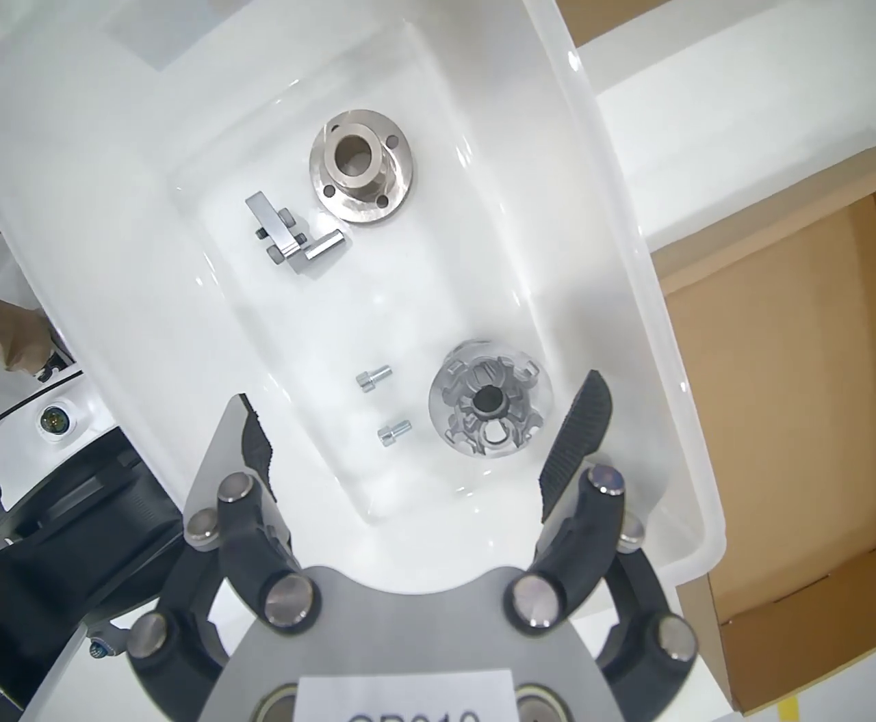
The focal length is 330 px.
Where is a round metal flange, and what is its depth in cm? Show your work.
Position in the image: (360, 154)
Edge pixels: (361, 109), (361, 223)
Size in pixels = 223 - 109 = 114 px
Physical size: about 6.1 cm
Distance from the camera = focal length * physical size / size in pixels = 330 * 6.1 / 114 = 17.7 cm
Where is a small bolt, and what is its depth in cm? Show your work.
Position in the image: (387, 435)
Edge pixels: (380, 439), (411, 424)
Size in pixels = sqrt((411 - 380)^2 + (439 - 424)^2) = 34 px
Physical size: about 2.3 cm
Distance from the camera = focal length * physical size / size in pixels = 330 * 2.3 / 34 = 22.3 cm
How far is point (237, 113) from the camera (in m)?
0.177
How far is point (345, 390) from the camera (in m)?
0.218
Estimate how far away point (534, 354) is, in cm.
20.7
